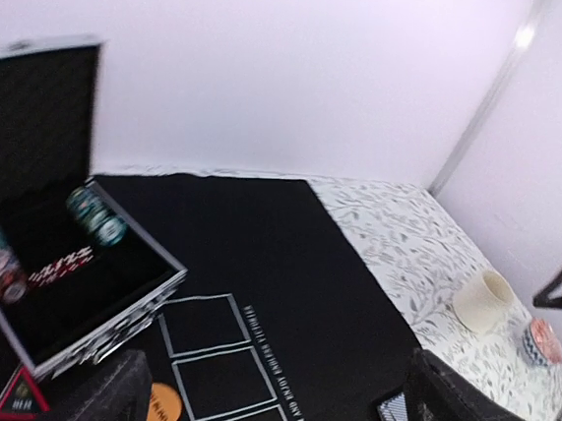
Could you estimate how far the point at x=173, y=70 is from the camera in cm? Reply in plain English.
The point at x=173, y=70 is at a depth of 46.4cm.
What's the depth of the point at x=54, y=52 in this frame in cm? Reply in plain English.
The estimated depth of the point at x=54, y=52 from the camera is 26.7cm.
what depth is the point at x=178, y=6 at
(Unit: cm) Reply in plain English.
The point at x=178, y=6 is at a depth of 39.8cm.
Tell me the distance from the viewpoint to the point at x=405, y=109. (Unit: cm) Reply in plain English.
The distance between the lens and the point at x=405, y=109 is 71.0cm.
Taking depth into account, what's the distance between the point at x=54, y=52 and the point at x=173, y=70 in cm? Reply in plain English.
The point at x=54, y=52 and the point at x=173, y=70 sit about 21.6cm from each other.
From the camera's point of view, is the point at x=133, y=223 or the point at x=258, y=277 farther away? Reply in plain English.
Of the point at x=258, y=277 and the point at x=133, y=223, the one farther from the camera is the point at x=258, y=277.
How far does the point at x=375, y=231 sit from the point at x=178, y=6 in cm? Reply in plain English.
Taking depth into account, the point at x=178, y=6 and the point at x=375, y=231 are 53.4cm apart.
